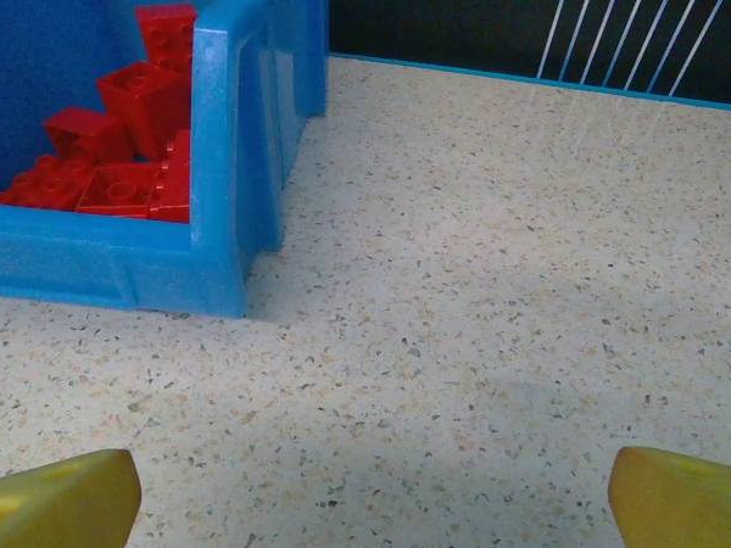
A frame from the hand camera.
1. Moving forward 10 cm along where it's aimed, does the hand stay short of the red lego located at x=146, y=94?
A. Yes
B. No
A
2. In the wrist-mounted camera's picture, how far above or below the tool's aim does the red lego located at x=146, y=94 appear?
A. 5.8 cm down
B. 5.8 cm up
B
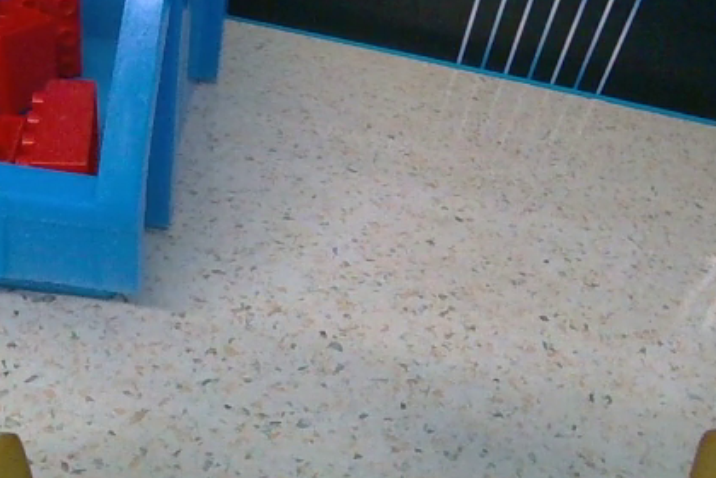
3. Moving forward 10 cm along where it's aimed, does the hand stay short of the red lego located at x=7, y=43?
A. No
B. Yes
B
4. In the wrist-mounted camera's picture, how far above or below the tool's aim does the red lego located at x=7, y=43 appear, in cm?
1.5 cm up
